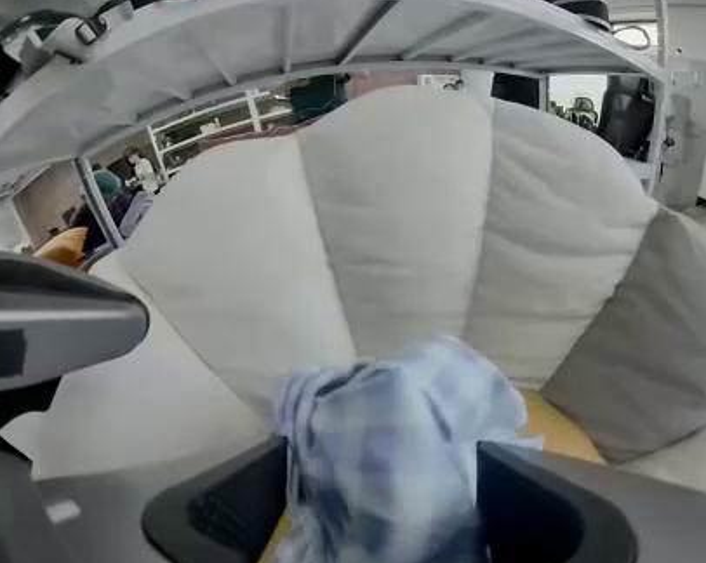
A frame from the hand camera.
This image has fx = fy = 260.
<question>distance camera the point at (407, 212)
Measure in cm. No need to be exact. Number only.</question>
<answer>27</answer>
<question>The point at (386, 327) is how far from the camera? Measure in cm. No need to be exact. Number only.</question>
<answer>30</answer>
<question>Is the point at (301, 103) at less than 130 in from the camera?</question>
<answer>Yes.</answer>
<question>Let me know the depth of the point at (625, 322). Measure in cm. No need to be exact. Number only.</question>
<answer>20</answer>
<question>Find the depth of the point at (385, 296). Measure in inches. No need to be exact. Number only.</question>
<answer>11</answer>
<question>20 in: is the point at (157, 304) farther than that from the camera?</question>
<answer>No.</answer>
